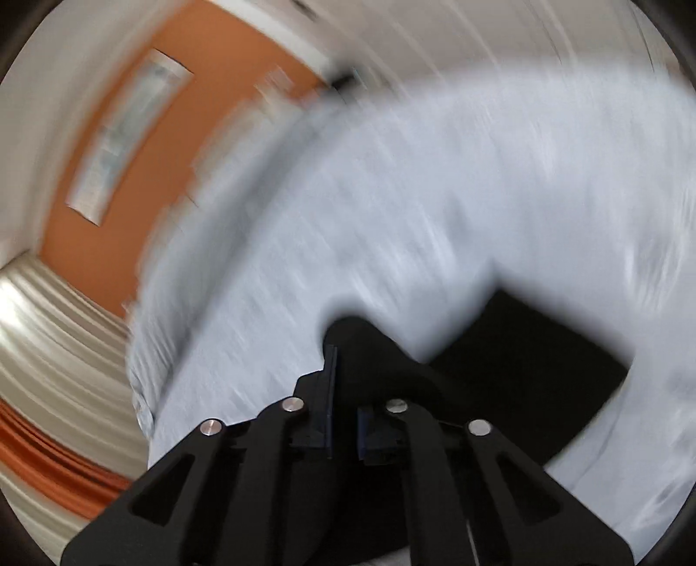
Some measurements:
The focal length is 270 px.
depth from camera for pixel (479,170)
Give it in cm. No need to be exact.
I'd say 20 centimetres.
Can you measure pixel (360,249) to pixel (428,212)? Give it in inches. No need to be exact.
Approximately 3 inches.
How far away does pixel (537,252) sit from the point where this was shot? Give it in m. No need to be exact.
I'd estimate 0.13 metres.
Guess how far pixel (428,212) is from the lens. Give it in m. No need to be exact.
Maybe 0.22 metres.
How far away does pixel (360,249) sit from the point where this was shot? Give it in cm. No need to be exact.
27 centimetres, roughly.
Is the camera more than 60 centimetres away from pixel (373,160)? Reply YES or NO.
NO
